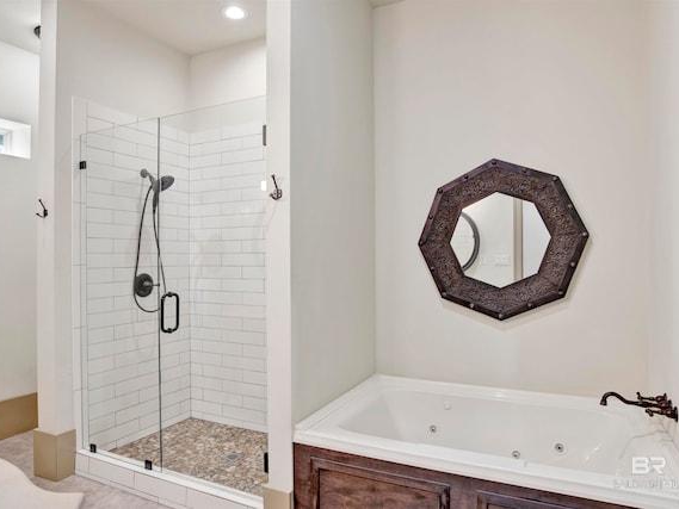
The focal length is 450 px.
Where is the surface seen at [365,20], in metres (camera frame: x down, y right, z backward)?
(-1.38, 0.15, -2.68)

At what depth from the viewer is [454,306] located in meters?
2.58

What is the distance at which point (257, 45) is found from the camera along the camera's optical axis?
322cm

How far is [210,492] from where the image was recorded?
2.14 metres

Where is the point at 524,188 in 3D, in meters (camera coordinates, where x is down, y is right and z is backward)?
(-0.35, 0.97, -2.41)

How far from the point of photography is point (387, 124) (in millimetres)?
2749

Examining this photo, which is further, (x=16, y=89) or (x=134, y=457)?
(x=16, y=89)

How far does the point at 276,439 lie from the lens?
194cm

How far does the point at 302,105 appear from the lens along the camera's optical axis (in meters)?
2.01

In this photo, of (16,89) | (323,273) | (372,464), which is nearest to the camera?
(372,464)

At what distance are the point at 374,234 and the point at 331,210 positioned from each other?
0.58 meters

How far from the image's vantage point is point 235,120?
2.59m

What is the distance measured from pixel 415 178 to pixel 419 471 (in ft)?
5.25

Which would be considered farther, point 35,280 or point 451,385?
point 35,280

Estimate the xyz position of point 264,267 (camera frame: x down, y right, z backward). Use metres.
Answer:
(0.07, -0.43, -2.58)

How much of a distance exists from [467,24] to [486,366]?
6.25 ft

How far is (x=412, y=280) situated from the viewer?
2.68 meters

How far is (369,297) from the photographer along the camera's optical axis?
2698mm

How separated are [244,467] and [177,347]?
859mm

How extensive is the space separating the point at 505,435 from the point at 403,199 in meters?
1.38

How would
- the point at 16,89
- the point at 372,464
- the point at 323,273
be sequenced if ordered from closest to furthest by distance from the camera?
the point at 372,464
the point at 323,273
the point at 16,89

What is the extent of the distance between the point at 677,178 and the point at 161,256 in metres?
2.58

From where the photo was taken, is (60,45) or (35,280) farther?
(35,280)
